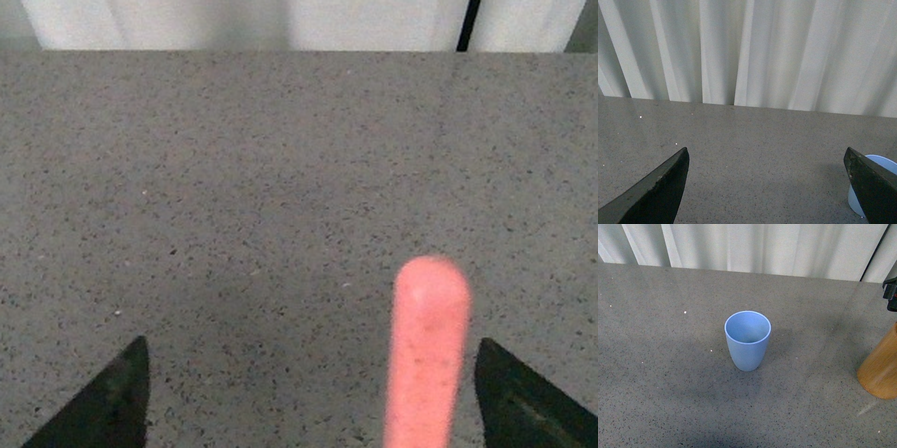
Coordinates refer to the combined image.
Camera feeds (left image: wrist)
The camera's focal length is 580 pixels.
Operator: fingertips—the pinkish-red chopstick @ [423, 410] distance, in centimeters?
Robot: 4 cm
